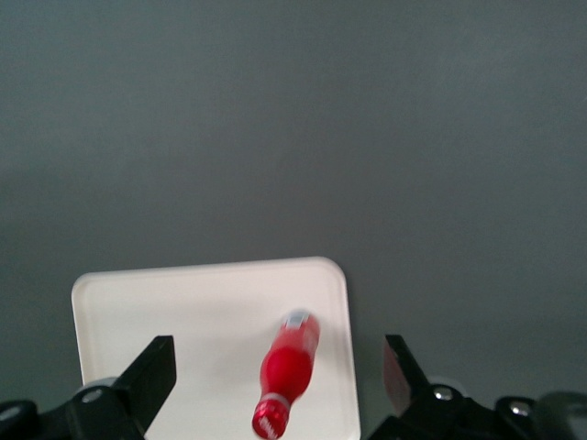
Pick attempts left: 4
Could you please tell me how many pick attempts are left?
There are 4 pick attempts left.

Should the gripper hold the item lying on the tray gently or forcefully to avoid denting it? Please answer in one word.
Gently

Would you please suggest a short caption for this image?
Red bottle on a white tray

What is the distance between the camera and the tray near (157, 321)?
0.474 m

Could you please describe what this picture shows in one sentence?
A small red bottle lies on a white rectangular tray on a plain grey surface, with black gripper fingers visible at the lower left and right.

